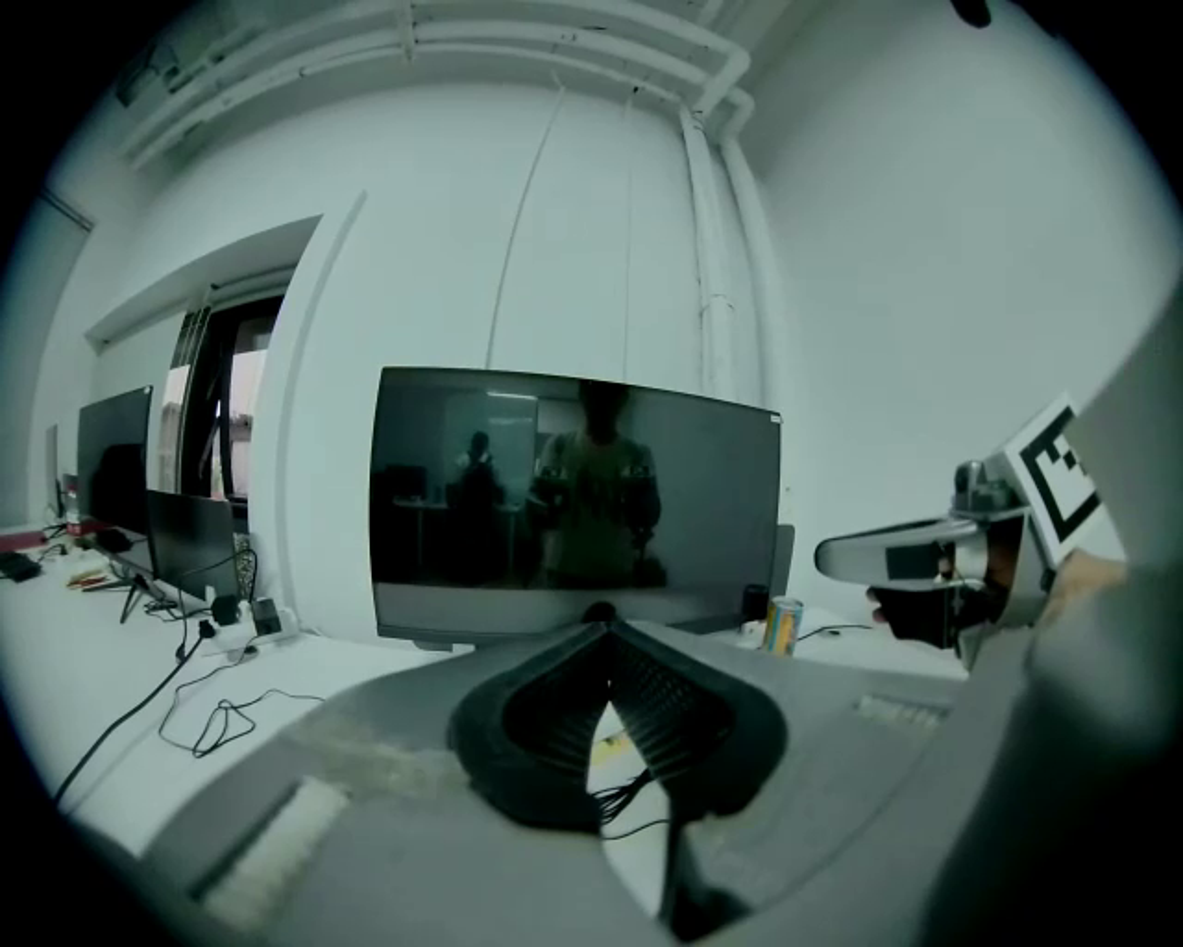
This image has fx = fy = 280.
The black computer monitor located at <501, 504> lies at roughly 13.1 in from the camera.
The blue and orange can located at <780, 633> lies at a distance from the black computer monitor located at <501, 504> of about 18.3 in.
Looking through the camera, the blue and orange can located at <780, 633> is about 14.3 in away.
